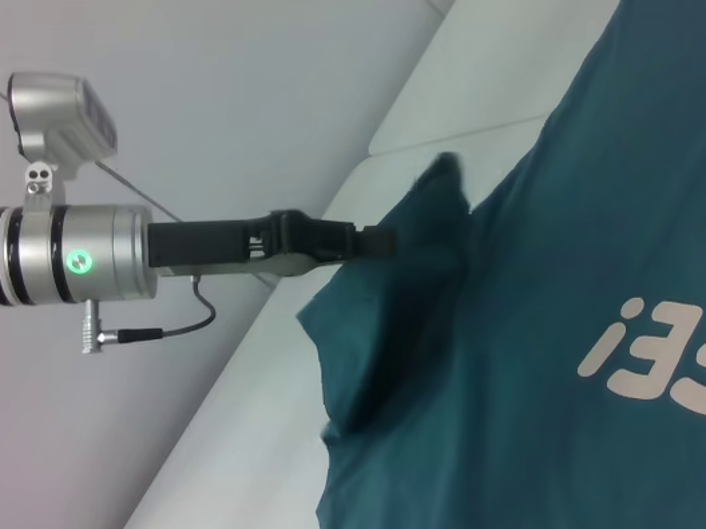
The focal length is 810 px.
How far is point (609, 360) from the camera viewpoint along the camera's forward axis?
1.375 ft

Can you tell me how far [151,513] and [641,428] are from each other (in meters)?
0.57

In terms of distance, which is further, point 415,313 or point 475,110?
point 475,110

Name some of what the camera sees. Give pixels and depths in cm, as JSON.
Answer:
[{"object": "raised cloth", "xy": [413, 223], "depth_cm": 57.7}]

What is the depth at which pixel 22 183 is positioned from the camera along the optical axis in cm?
81.0

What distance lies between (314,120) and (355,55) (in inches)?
3.58

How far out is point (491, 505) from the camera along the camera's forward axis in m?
0.43

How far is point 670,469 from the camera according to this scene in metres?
0.35

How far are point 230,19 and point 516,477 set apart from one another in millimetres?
626

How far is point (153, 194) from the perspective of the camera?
2.818ft

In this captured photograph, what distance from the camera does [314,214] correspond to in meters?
0.93

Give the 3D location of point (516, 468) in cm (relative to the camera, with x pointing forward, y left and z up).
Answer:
(42.7, -8.7, -10.8)

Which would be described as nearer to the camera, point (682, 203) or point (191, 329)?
point (682, 203)

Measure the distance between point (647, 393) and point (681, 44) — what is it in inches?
10.52

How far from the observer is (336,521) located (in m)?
0.52

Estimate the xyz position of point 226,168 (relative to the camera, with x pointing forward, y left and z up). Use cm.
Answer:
(88.6, 13.7, 10.4)

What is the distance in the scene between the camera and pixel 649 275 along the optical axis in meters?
0.43

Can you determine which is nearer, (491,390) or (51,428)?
(491,390)
